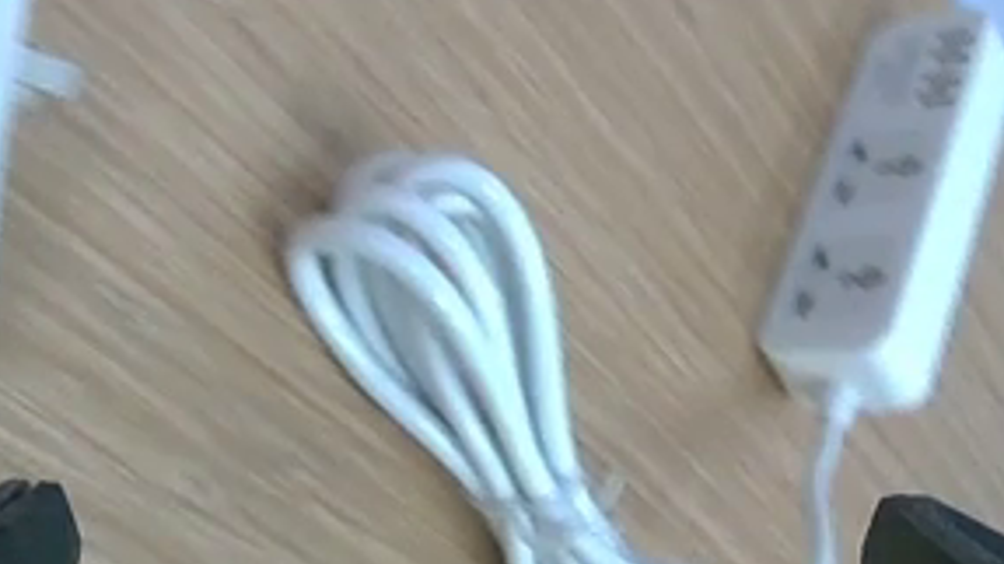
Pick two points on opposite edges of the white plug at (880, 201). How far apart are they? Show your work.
True size ≈ 5.6 cm
Opposite edges: (815, 182), (976, 231)
Apparent size = √((976 − 815)² + (231 − 182)²) = 168 px
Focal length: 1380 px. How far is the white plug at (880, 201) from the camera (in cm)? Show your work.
Distance = focal length × true size ÷ apparent size = 1380 × 5.6 ÷ 168 = 46.0 cm
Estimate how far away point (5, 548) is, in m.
0.130
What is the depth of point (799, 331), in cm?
44.2
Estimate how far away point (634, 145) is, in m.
0.402
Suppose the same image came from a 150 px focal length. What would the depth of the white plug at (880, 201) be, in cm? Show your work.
Distance = focal length × true size ÷ apparent size = 150 × 5.6 ÷ 168 = 5.0 cm
